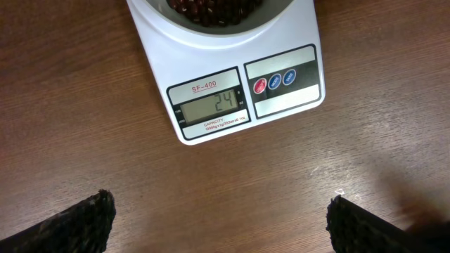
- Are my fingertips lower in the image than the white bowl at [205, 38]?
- Yes.
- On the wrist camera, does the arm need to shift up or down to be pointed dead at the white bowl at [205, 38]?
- Up.
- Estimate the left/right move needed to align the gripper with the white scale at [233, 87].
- Right 0.3in.
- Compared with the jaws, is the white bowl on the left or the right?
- Left.
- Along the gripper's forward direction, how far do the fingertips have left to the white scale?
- 5.4in.
